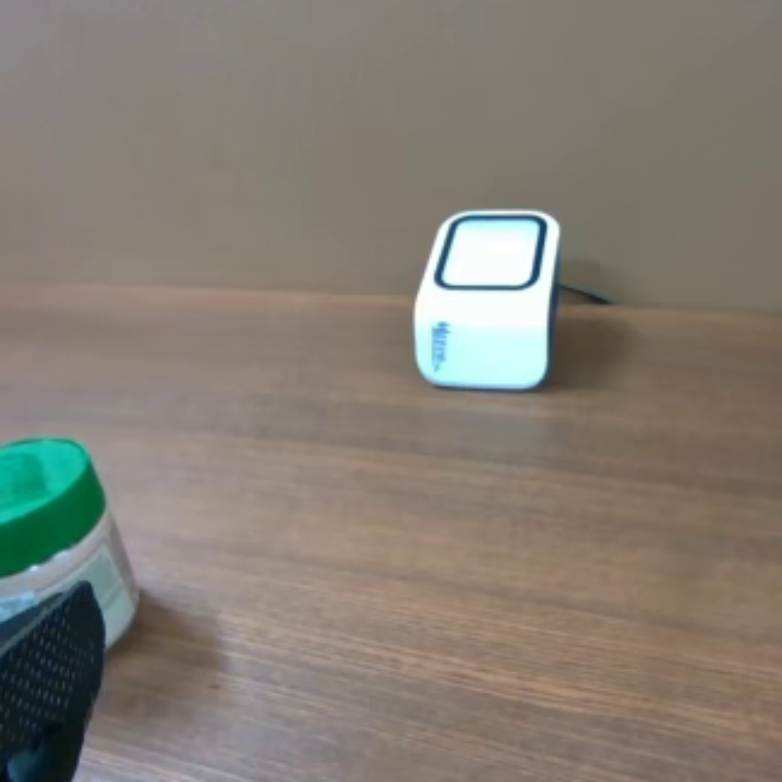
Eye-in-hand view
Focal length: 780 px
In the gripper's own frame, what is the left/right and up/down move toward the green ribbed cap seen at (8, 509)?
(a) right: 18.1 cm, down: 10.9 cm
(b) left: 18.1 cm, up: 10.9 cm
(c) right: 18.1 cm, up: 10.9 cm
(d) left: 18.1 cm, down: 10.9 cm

(d)

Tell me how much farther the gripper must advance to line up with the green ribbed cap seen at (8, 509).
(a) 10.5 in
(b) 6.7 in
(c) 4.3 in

(b)

